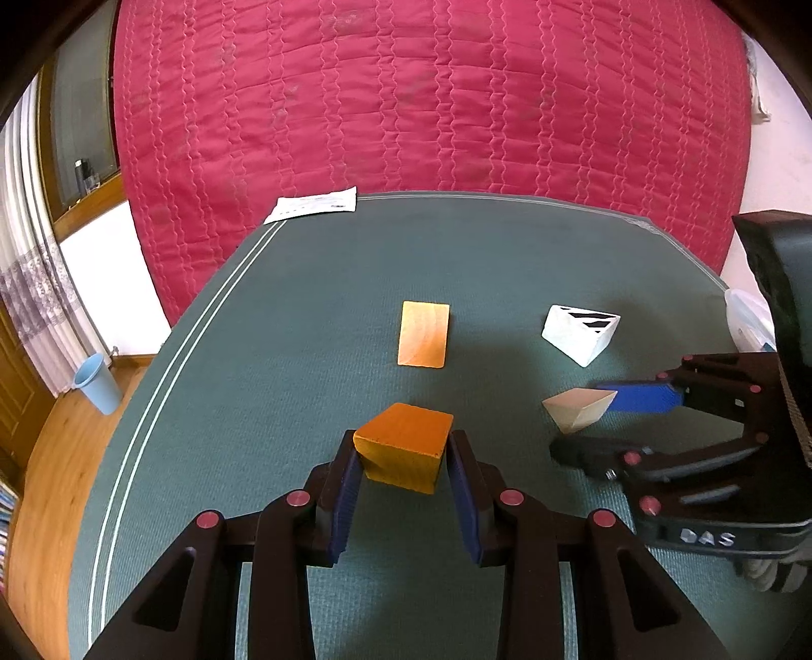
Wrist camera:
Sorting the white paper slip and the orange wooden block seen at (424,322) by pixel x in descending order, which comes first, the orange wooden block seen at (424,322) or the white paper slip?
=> the orange wooden block
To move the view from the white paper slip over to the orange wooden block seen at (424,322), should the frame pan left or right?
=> right
